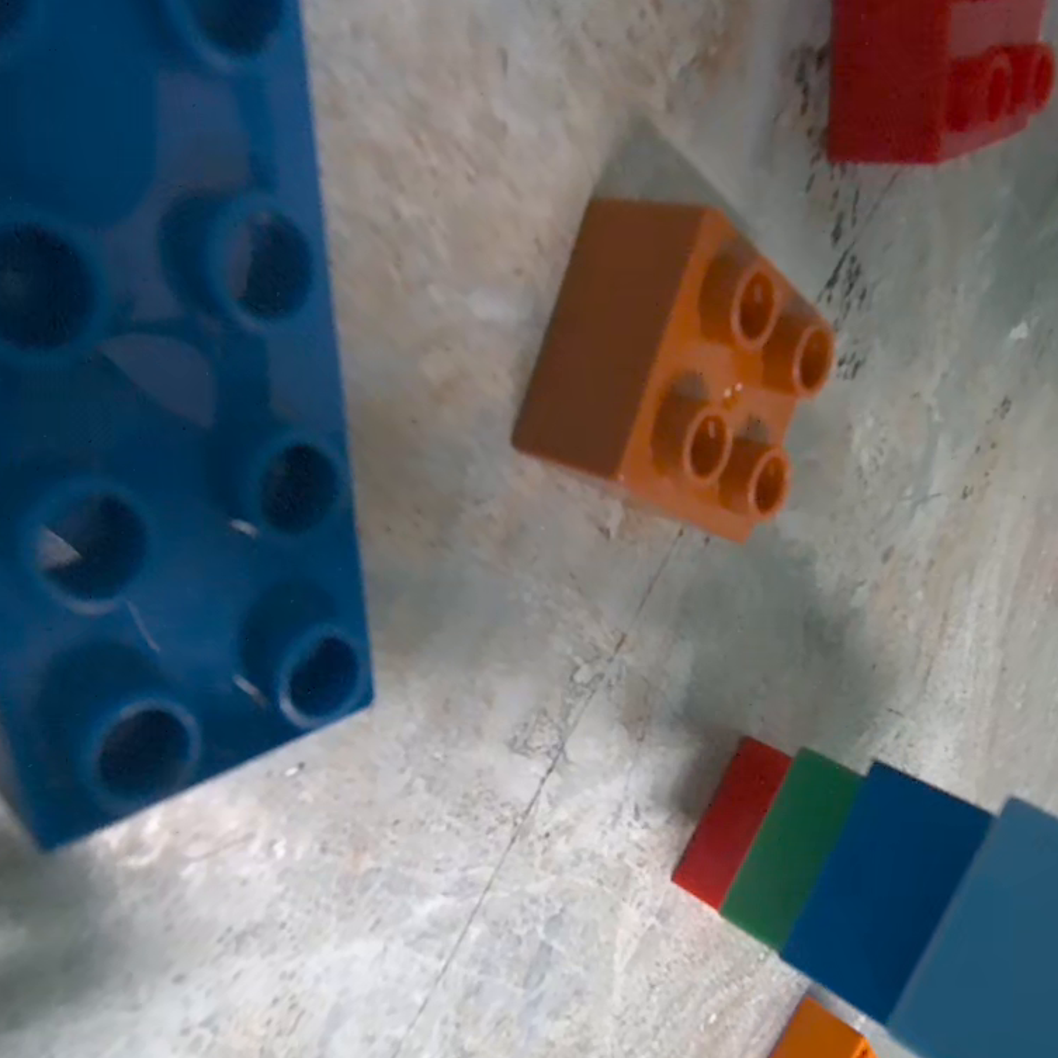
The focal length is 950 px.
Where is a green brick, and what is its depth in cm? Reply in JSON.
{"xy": [800, 829], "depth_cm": 16.7}
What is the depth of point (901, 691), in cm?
25.3
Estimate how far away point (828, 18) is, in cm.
14.6
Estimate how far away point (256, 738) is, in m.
0.09
